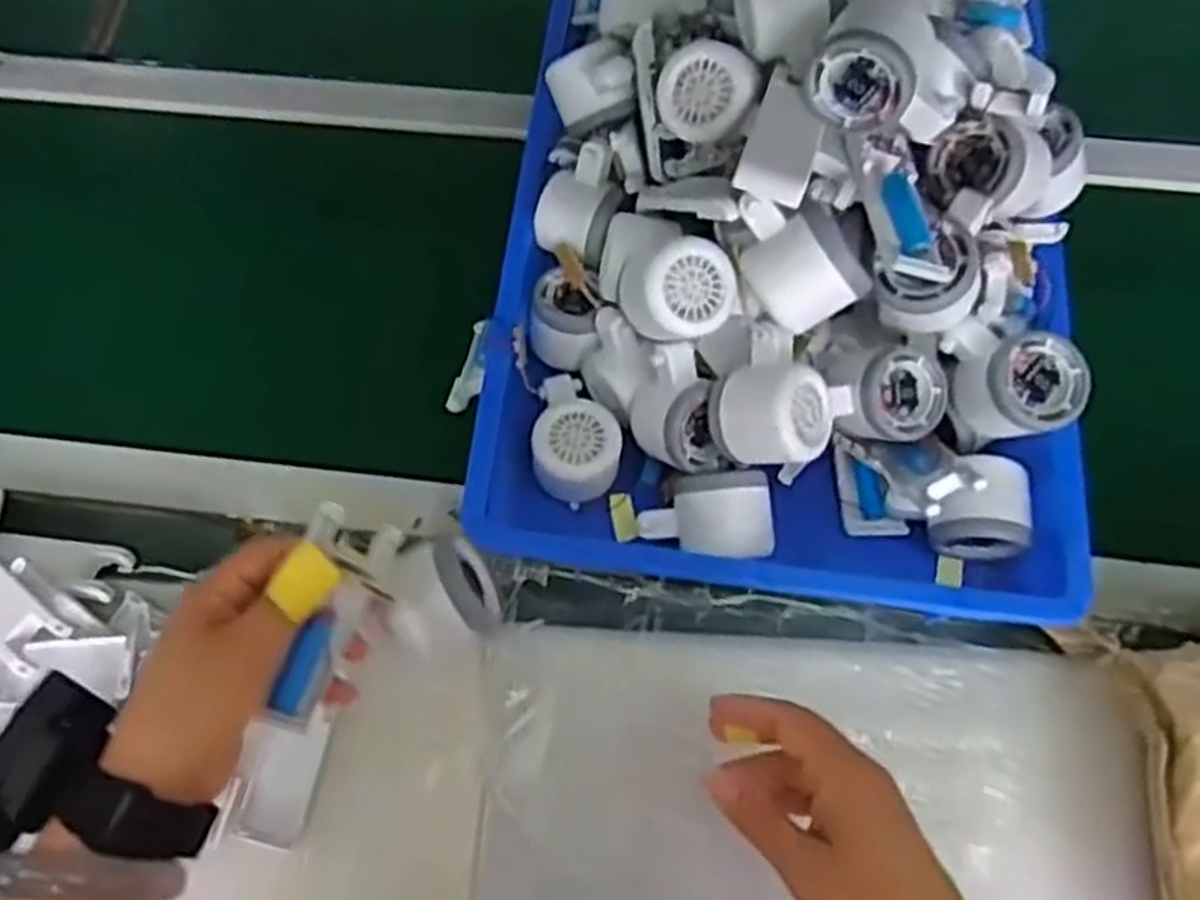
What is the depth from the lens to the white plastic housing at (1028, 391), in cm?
54.8
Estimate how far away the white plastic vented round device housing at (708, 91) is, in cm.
54.8
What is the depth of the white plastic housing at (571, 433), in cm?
60.0
